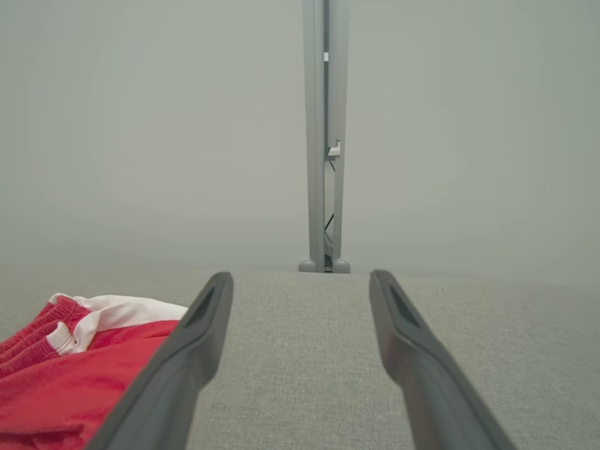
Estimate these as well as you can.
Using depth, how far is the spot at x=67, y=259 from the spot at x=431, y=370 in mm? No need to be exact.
972
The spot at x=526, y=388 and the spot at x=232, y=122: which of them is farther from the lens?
spot at x=232, y=122
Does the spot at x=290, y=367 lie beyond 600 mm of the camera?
No.
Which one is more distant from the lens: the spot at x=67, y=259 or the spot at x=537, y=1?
spot at x=67, y=259
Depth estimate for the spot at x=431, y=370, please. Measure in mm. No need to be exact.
68
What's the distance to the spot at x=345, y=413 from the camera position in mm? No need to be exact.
245
